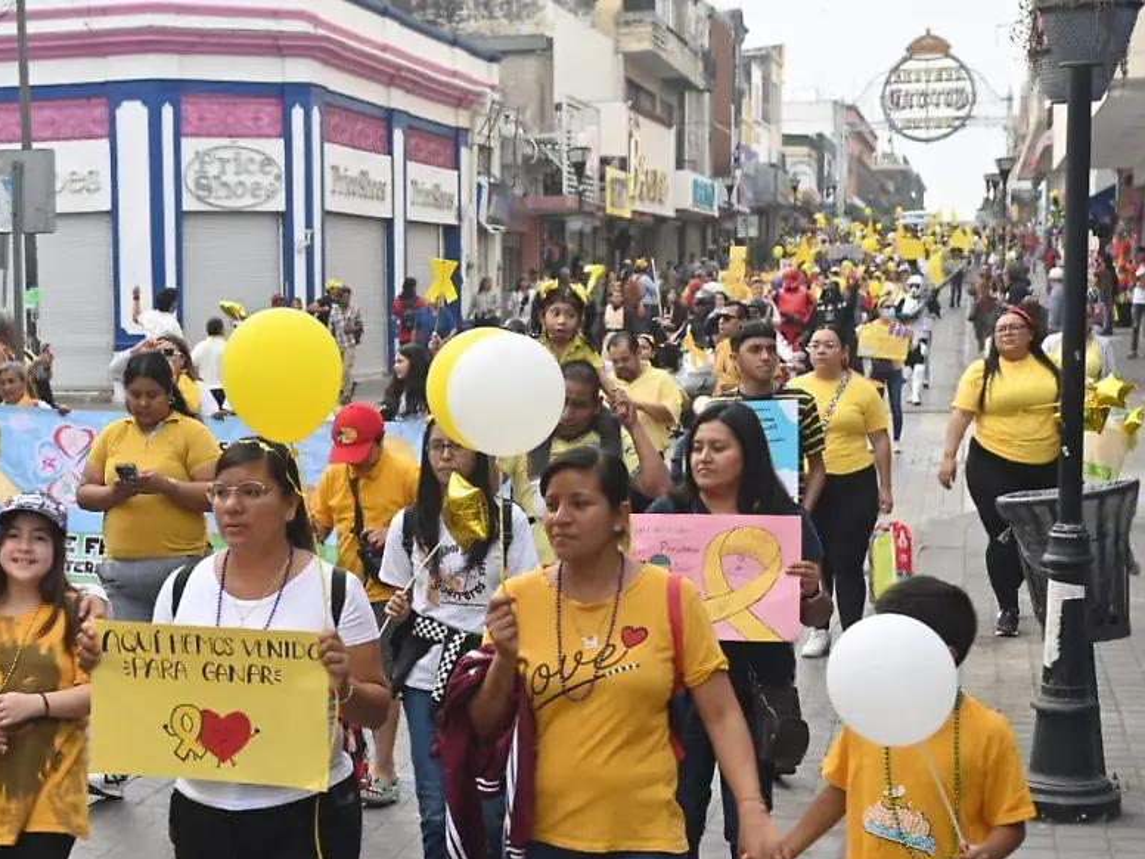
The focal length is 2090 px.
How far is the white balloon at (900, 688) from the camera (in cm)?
410.5
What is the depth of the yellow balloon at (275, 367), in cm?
514.8
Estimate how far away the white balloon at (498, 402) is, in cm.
487.5
